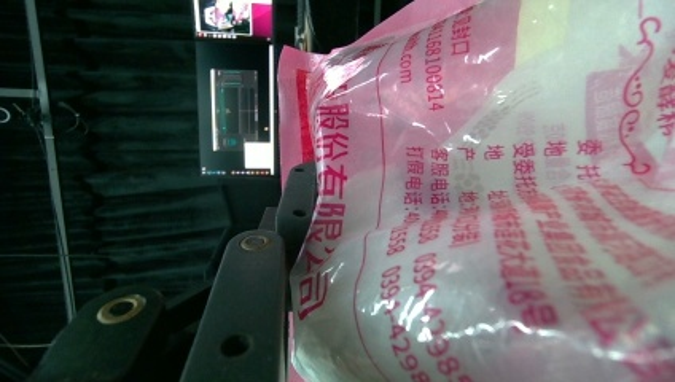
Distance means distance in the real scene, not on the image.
d(pixel (142,116), pixel (220,85)):
63 centimetres
lens-to-pixel (142,116) distance:
205 centimetres
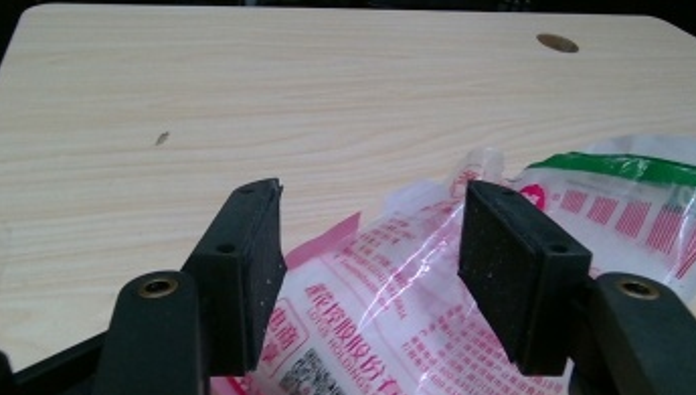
d(pixel (288,335), the pink plastic bag near (391,327)):
4 centimetres
lens-to-pink plastic bag near (391,327) distance:
16 centimetres
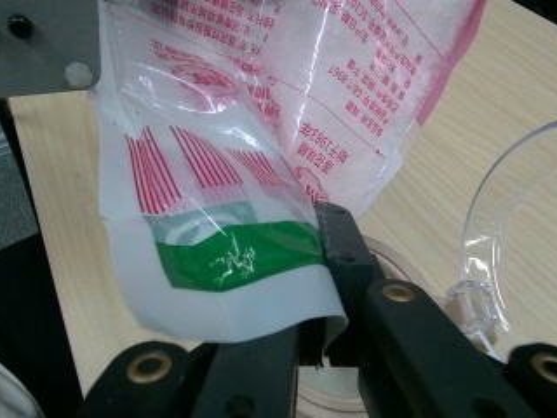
d(pixel (150,265), pixel (46,126)):
34 centimetres
lens-to-pixel (46,126) distance:
34 centimetres
